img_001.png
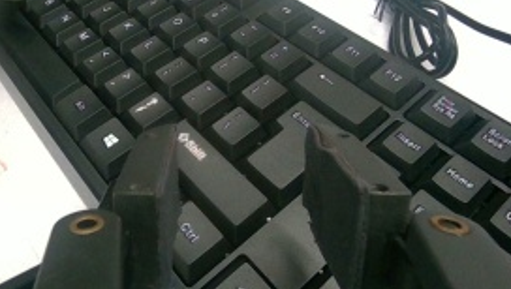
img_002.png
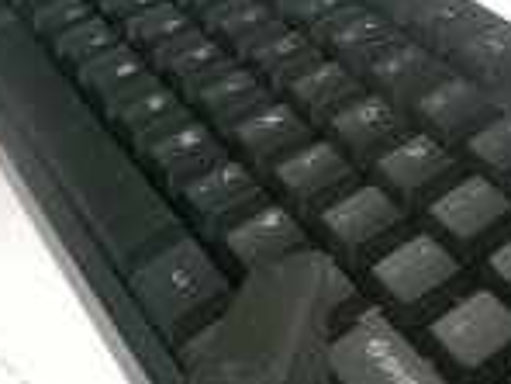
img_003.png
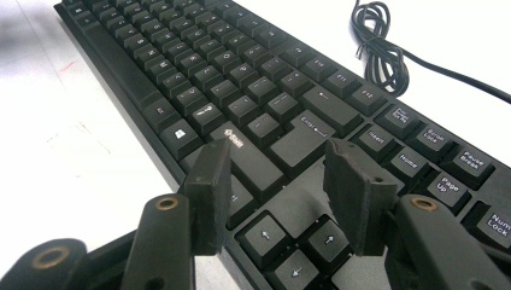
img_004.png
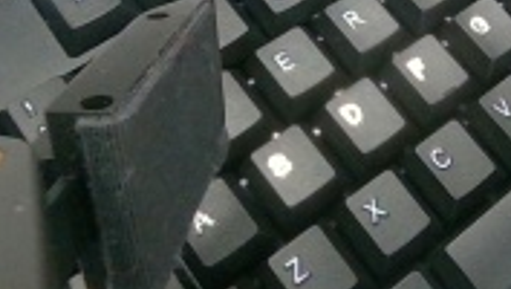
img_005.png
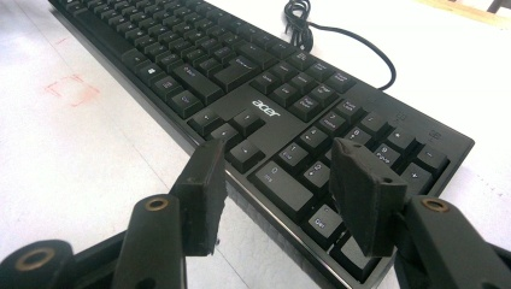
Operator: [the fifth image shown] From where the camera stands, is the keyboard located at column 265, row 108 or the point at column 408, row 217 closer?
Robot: point at column 408, row 217
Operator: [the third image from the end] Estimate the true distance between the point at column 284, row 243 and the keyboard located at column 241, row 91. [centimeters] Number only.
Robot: 9.6
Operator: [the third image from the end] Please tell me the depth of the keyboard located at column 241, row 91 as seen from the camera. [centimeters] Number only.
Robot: 16.7
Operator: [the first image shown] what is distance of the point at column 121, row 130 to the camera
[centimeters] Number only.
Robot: 14.9
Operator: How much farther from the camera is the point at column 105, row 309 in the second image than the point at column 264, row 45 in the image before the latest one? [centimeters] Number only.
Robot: 2.7
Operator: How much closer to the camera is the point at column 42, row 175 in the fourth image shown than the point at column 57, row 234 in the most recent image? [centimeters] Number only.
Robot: 6.2
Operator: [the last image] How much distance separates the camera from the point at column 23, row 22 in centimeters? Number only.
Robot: 30.0
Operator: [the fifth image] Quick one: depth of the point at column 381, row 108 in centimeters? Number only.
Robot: 18.3
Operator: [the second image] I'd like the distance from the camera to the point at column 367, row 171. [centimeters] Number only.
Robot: 17.3
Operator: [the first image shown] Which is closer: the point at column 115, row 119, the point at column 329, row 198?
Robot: point at column 329, row 198
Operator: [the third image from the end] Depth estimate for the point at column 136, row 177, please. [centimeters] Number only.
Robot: 15.3
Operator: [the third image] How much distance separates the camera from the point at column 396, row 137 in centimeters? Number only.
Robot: 14.0
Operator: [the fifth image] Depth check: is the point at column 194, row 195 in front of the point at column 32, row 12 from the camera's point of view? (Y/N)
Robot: Y
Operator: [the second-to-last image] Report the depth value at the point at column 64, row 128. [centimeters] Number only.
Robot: 8.0
